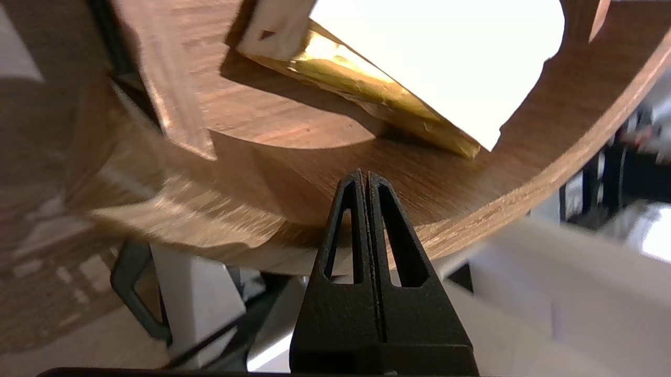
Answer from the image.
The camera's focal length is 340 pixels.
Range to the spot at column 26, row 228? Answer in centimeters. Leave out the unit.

62.0

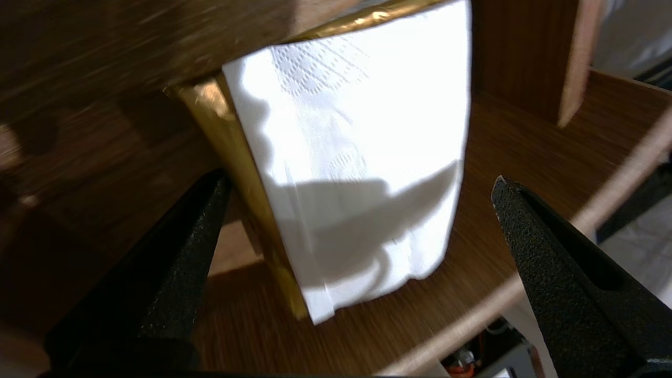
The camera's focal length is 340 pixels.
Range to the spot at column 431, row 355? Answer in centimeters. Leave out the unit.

18.4

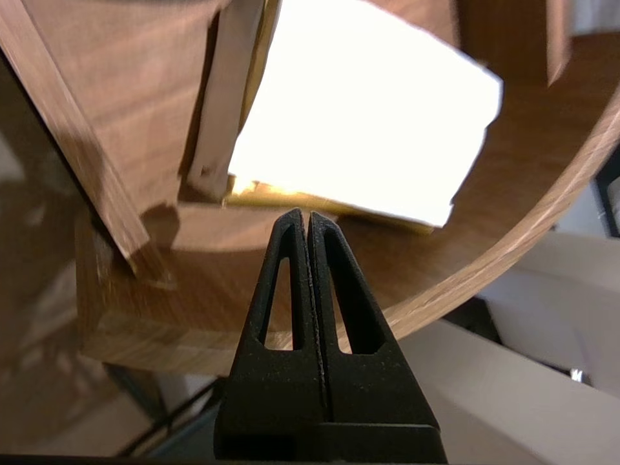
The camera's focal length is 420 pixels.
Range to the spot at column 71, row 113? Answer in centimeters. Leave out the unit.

13.7

